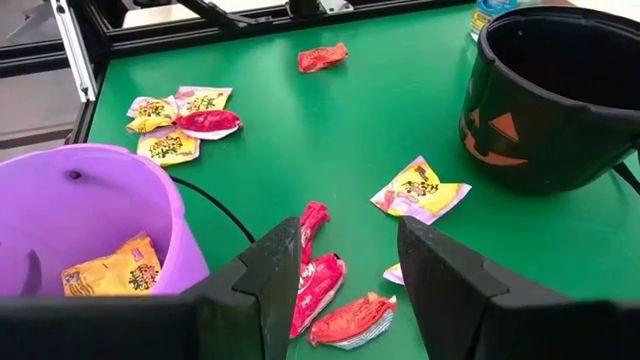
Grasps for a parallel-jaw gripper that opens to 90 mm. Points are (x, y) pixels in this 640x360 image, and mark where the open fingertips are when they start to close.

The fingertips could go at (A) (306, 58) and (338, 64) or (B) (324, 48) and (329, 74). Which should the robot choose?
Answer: B

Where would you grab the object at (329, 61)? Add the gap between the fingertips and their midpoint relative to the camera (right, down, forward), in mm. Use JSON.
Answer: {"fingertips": [[295, 63], [350, 60]], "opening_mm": 88, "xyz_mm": [7, -185, 517]}

